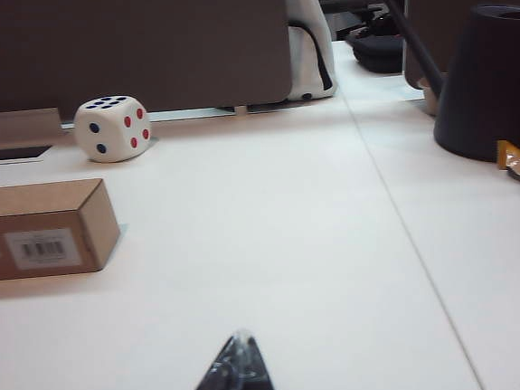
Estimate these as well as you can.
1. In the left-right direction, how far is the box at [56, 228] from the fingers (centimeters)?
Around 19.2 centimeters to the left.
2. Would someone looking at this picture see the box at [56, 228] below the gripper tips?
No.
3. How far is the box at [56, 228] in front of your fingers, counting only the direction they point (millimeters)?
220 millimeters in the pointing direction.
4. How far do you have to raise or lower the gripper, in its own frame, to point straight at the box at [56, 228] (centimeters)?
Shift 14.6 centimeters down.
